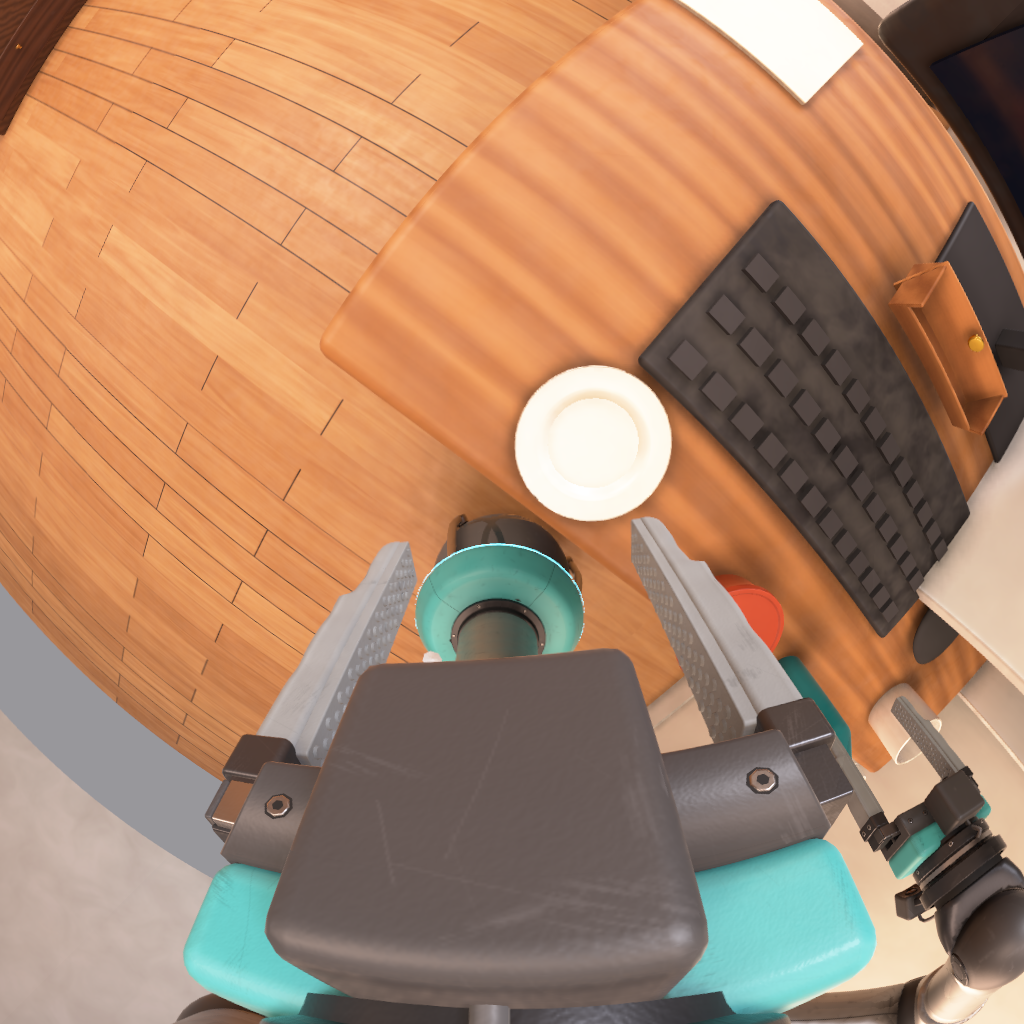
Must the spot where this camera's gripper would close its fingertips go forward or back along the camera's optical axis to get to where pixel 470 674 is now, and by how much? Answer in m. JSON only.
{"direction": "back", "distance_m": 0.121}

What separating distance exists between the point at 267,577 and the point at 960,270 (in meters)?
1.740

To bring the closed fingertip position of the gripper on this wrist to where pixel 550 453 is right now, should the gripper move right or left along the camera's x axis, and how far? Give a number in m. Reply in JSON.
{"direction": "right", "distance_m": 0.031}

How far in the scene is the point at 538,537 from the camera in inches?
41.06

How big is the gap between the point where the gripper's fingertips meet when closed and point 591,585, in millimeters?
1199

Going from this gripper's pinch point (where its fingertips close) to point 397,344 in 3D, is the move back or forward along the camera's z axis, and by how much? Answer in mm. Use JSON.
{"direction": "forward", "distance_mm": 208}

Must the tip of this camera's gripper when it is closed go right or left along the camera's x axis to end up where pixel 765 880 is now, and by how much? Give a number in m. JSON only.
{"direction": "right", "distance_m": 0.025}

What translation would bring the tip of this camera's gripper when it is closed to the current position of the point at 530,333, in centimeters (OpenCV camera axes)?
(1.2, -16.6, 20.5)

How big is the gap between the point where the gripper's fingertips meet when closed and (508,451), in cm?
25.2

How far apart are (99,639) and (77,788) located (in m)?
2.567

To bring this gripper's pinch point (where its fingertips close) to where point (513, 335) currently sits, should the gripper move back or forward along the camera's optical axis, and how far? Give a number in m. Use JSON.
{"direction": "forward", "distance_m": 0.206}

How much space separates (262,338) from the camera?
3.510ft

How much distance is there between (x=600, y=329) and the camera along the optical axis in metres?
0.371

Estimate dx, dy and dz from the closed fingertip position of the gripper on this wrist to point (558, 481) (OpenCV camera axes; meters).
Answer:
(0.038, -0.041, 0.242)

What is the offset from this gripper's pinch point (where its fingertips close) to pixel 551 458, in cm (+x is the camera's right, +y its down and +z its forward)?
(3.2, -6.2, 23.9)

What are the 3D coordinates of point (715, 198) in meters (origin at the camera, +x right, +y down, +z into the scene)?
(0.183, -0.282, 0.321)

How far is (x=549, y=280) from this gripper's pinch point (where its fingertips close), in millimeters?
283

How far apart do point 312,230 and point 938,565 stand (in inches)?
57.21

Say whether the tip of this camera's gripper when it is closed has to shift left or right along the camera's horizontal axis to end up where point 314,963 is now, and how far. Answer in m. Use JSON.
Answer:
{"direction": "left", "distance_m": 0.017}

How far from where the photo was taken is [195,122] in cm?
80.0
